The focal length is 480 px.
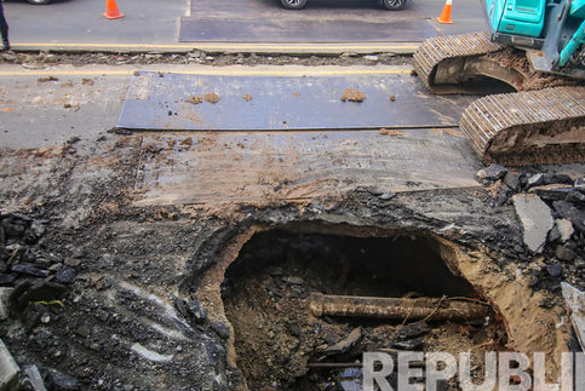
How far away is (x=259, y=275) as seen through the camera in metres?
5.60

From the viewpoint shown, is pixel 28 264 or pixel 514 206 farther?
pixel 514 206

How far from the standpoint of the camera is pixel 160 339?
13.5ft

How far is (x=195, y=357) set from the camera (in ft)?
13.0

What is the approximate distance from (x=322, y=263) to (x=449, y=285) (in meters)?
1.56

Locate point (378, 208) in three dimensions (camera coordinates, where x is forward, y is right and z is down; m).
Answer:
(5.51, 1.01, 0.16)

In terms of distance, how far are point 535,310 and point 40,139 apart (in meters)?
6.34

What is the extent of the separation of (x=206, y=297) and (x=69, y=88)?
194 inches

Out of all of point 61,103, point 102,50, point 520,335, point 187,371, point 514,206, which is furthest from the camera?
point 102,50

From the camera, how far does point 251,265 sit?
18.3 ft

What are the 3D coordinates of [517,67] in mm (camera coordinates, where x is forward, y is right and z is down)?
(7718, 3722, -2109)

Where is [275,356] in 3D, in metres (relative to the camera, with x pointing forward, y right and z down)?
(4.84, -0.17, 1.65)

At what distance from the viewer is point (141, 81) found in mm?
8038

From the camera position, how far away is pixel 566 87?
6839 millimetres

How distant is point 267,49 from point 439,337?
6523 millimetres

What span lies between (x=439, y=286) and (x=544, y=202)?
159 centimetres

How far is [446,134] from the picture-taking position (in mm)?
7024

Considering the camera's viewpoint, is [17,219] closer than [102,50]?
Yes

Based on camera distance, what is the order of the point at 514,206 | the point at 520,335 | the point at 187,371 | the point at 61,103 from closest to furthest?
the point at 187,371 → the point at 520,335 → the point at 514,206 → the point at 61,103

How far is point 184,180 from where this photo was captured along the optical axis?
5.83 m

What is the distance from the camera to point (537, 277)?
4.74 meters

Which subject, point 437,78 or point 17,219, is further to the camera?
point 437,78

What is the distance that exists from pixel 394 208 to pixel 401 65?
4.73 m
